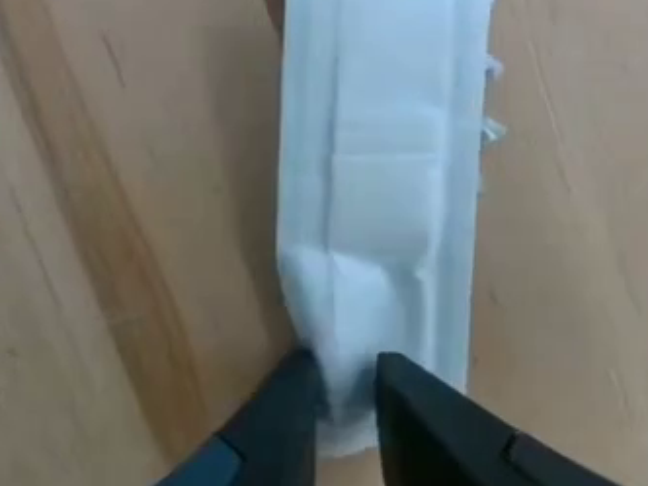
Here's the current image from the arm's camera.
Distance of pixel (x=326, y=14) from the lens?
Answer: Approximately 8.5 centimeters
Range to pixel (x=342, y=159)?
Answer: Approximately 8.7 centimeters
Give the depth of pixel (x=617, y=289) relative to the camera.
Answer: Approximately 10.3 centimeters
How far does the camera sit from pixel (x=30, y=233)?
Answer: Approximately 8.8 centimeters
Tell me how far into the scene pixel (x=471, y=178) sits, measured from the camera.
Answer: Approximately 9.1 centimeters
